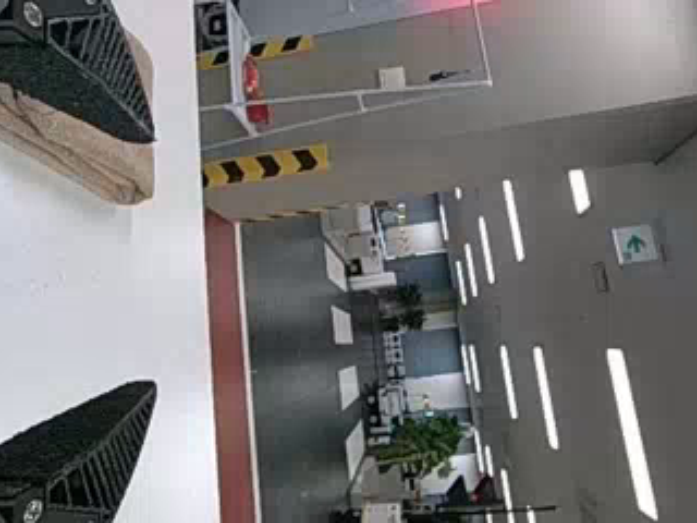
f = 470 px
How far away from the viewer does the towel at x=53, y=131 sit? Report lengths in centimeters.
35.1 centimeters

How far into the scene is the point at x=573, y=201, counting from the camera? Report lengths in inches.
168.9 inches

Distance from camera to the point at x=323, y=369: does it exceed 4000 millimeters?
yes

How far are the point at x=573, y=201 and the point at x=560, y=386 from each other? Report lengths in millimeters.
2352 millimeters

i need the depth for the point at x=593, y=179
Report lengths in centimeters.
379.7 centimeters

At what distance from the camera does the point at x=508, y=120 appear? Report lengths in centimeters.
219.5 centimeters

